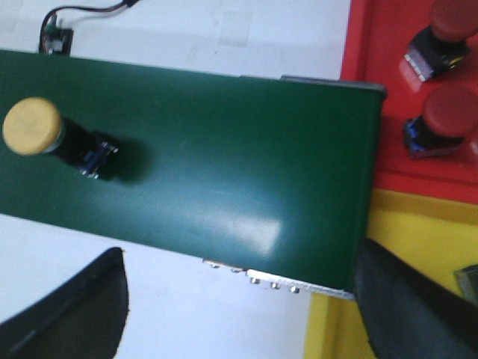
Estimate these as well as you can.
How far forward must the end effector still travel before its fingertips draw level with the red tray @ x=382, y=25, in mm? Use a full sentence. Depth-wise, along the approach, the red tray @ x=382, y=25 lies in front of the fingers by 289 mm.
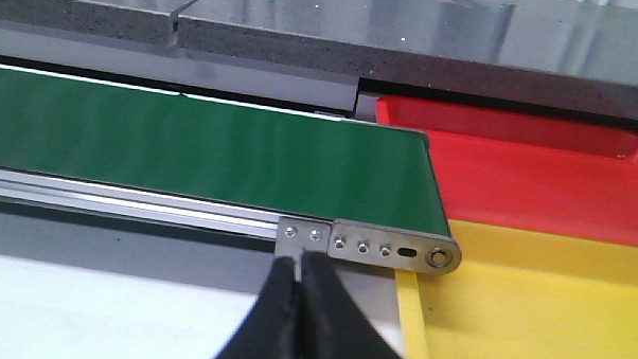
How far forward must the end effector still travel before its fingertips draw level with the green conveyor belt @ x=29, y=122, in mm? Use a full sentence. Depth-wise, along the approach, the green conveyor belt @ x=29, y=122 lies in front of the fingers by 271 mm.
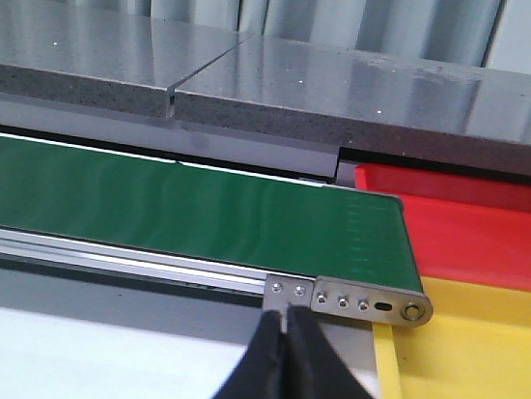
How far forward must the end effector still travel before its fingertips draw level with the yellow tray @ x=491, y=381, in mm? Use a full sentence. Depth-wise, along the approach, the yellow tray @ x=491, y=381 lies in front of the fingers by 188 mm.
